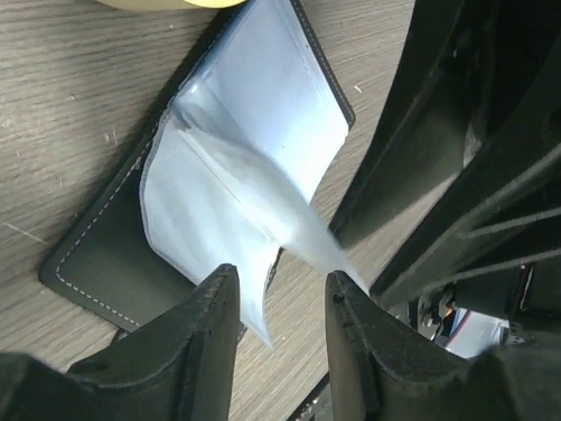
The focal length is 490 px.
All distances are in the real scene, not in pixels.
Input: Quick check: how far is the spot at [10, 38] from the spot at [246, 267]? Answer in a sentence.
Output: The distance is about 12.3 centimetres.
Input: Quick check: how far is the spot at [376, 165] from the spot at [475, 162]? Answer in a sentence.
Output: The distance is about 3.4 centimetres.
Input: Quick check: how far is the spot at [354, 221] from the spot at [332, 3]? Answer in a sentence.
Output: The distance is about 13.4 centimetres.
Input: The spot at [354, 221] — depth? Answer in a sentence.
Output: It's about 17.4 centimetres away.
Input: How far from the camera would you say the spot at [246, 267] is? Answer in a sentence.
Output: It's roughly 21.3 centimetres from the lens.
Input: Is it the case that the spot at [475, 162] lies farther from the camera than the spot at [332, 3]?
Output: no
